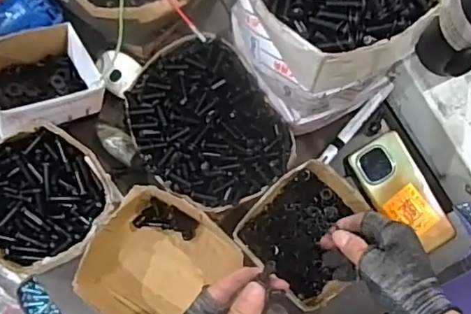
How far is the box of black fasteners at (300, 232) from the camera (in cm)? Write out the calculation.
Edge pixels: (342, 177), (255, 265)
True size across the line of sight ≈ 14.9 cm
Size in the image = sqrt((342 - 255)^2 + (265 - 177)^2) = 124 px
Focal length ≈ 530 px
Depth = focal length * true size / size in the image = 530 * 14.9 / 124 = 63.7 cm
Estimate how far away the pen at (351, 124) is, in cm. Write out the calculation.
Edge pixels: (391, 81), (322, 163)
True size across the line of sight ≈ 13.8 cm
Size in the image = sqrt((391 - 322)^2 + (163 - 81)^2) = 107 px
Depth = focal length * true size / size in the image = 530 * 13.8 / 107 = 68.4 cm
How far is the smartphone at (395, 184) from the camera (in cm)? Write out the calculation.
Edge pixels: (368, 143), (433, 251)
True size across the line of sight ≈ 16.6 cm
Size in the image = sqrt((433 - 368)^2 + (251 - 143)^2) = 126 px
Depth = focal length * true size / size in the image = 530 * 16.6 / 126 = 69.8 cm
